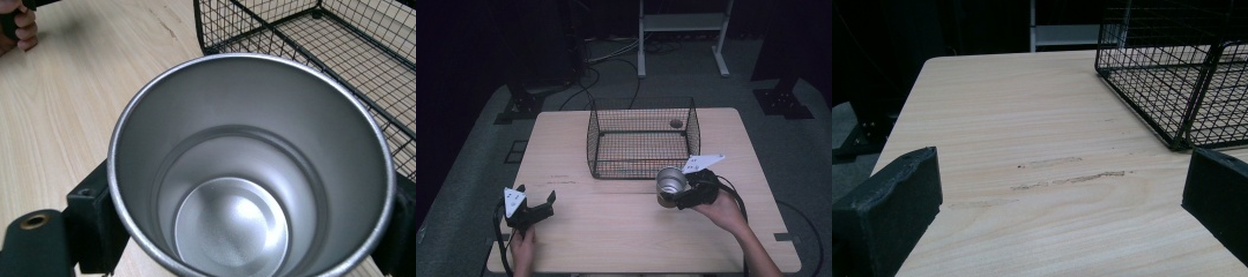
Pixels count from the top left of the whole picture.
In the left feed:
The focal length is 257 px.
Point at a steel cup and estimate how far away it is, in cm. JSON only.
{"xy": [246, 177], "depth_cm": 11.5}
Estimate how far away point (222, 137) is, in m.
0.105
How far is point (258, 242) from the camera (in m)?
0.103
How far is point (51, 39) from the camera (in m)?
0.367
